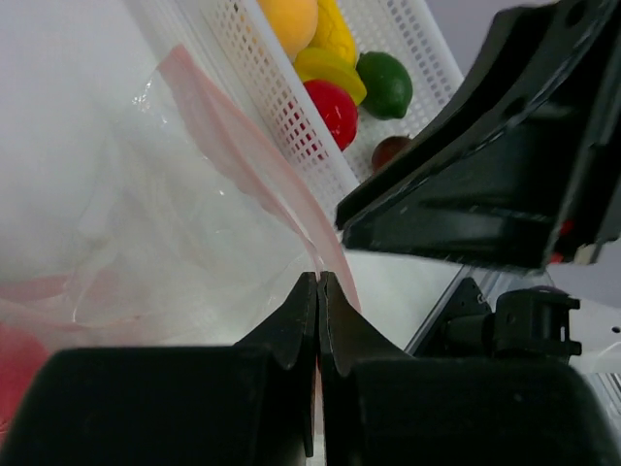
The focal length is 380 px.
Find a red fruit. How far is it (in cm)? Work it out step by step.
Pixel: (337, 109)
Endpoints: (321, 79), (354, 139)
Apparent size = sqrt((354 - 321)**2 + (139 - 79)**2) = 68 px
Physical size ~ 6.5 cm
Distance = focal length * physical size / apparent size = 380 * 6.5 / 68 = 36.3 cm
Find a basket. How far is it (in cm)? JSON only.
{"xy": [250, 68], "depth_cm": 35.8}
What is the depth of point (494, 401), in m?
0.031
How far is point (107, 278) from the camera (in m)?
0.289
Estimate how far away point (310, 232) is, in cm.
41.2
